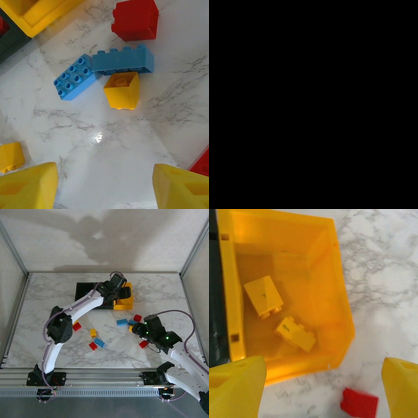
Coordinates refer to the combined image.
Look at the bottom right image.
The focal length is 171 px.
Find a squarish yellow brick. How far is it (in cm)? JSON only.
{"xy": [263, 296], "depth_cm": 19.7}
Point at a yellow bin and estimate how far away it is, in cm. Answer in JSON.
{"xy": [337, 288], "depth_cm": 19.0}
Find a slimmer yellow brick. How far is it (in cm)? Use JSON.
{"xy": [295, 334], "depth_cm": 20.5}
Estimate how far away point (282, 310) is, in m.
0.235
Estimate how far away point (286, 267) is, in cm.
24.7
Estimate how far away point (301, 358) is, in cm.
20.1
